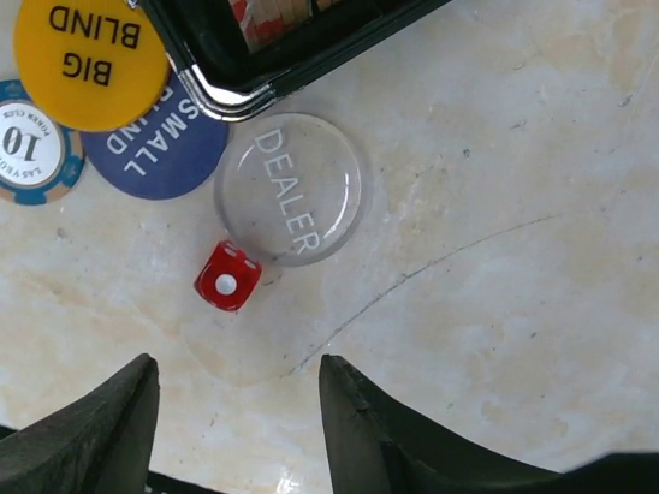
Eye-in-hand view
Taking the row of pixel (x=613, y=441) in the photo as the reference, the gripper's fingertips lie above it.
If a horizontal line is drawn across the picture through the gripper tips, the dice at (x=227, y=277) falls above it.
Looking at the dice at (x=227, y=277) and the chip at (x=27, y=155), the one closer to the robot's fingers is the dice.
